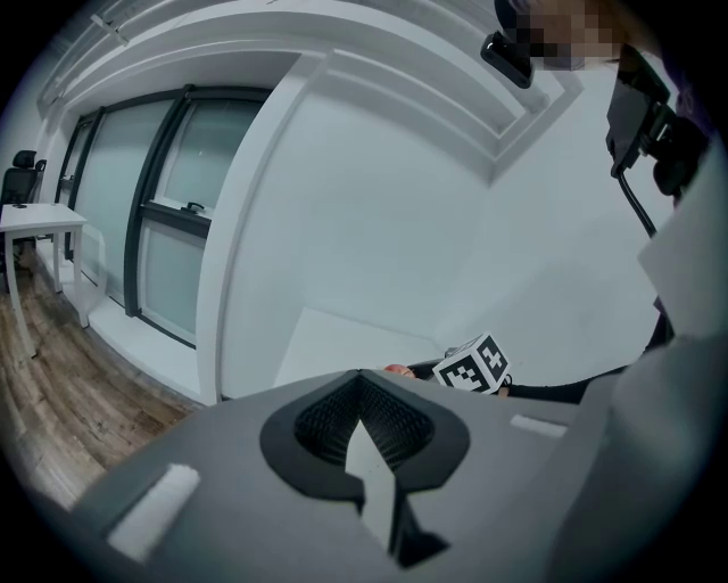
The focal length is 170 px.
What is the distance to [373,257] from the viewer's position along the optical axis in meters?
0.647

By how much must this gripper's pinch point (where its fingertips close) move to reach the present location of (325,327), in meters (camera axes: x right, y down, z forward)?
(-0.124, 0.070, 0.431)

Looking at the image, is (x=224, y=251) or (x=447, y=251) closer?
(x=224, y=251)

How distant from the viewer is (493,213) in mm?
614

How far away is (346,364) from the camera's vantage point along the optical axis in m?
0.390

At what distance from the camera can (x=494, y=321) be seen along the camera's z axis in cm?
51.5

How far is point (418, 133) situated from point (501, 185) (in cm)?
44.2

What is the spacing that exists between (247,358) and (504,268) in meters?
1.127

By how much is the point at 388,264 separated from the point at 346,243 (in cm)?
18.3

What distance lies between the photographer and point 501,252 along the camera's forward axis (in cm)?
55.1

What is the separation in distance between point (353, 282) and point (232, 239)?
47.6cm

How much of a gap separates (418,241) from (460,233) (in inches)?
8.52

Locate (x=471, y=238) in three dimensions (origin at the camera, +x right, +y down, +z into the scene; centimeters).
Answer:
(50.4, -23.4, 69.4)

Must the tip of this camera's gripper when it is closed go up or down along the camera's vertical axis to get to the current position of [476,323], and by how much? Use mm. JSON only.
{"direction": "down", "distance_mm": 79}

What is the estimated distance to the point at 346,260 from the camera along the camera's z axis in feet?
2.080

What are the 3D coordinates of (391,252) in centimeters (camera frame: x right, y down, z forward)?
(11.7, -14.5, 65.2)

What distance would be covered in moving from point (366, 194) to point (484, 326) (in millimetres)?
652

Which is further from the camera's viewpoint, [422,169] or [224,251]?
[422,169]

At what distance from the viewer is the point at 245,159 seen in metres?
0.449

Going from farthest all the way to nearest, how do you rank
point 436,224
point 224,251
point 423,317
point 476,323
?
1. point 423,317
2. point 436,224
3. point 476,323
4. point 224,251

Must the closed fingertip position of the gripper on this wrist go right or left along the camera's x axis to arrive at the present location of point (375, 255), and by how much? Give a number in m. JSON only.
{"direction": "right", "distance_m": 0.046}

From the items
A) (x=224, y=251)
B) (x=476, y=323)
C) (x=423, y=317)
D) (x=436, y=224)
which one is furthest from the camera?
(x=423, y=317)

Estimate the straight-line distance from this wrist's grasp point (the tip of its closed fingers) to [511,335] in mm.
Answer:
588

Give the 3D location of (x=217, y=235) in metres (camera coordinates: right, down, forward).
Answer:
(-0.516, -0.195, 0.494)

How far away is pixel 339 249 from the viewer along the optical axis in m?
0.621

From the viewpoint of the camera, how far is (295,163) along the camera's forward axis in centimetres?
52.1
